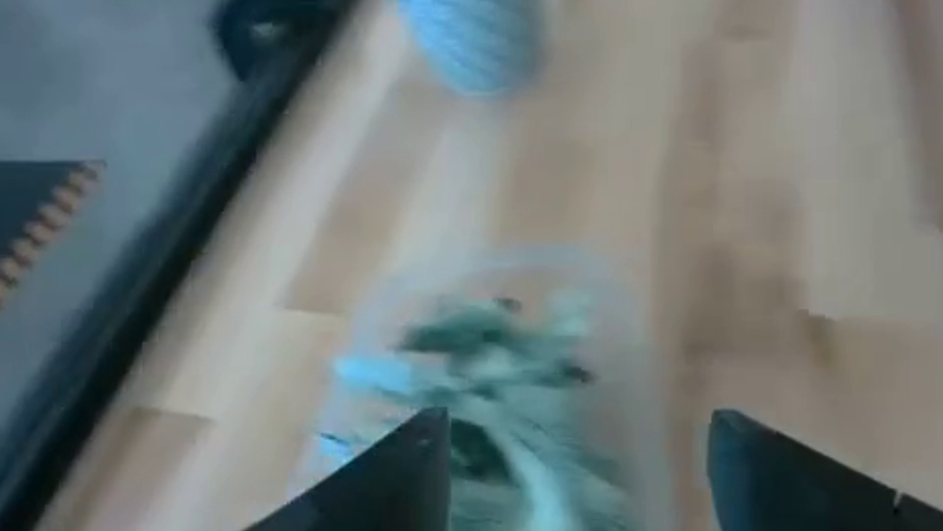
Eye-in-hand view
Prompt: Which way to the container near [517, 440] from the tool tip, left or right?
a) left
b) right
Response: a

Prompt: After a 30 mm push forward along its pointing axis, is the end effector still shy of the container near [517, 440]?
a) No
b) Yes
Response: b

